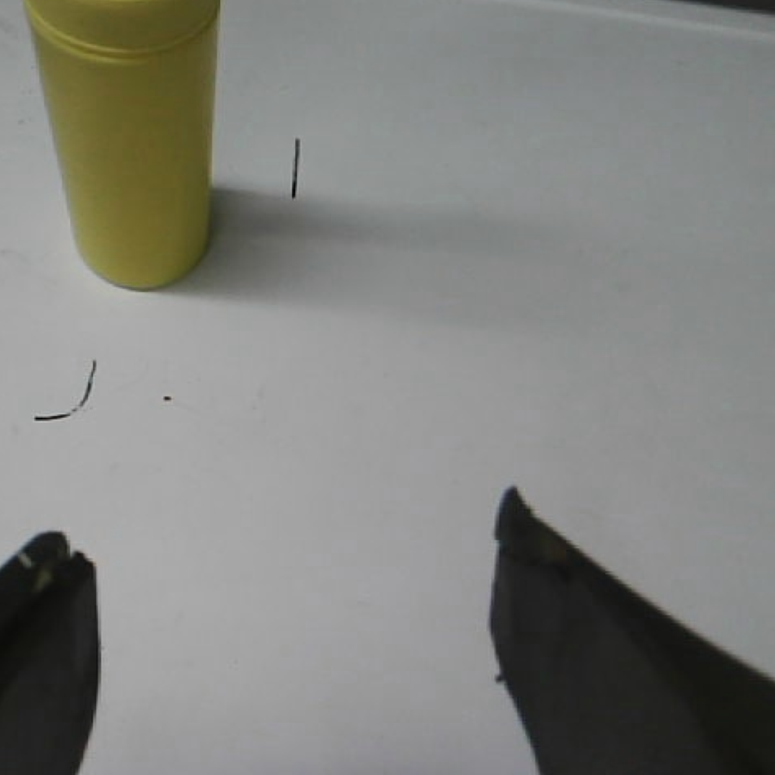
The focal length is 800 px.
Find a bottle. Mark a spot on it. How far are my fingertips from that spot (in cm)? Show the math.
Where the fingertips would meet: at (294, 584), depth ≈ 11.7 cm
Bottle: at (128, 57), depth ≈ 25.3 cm
Ahead = object depth - fingertip depth = 25.3 - 11.7 = 13.6 cm
Right of the fingertips ≈ -4.9 cm
Down from the fingertips ≈ -12.8 cm
Total distance = √(ahead² + right² + down²) = √(13.6² + (-4.9)² + (-12.8)²) = 19.3 cm
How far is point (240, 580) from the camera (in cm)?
32.5
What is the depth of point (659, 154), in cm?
45.0
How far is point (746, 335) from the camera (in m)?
0.403
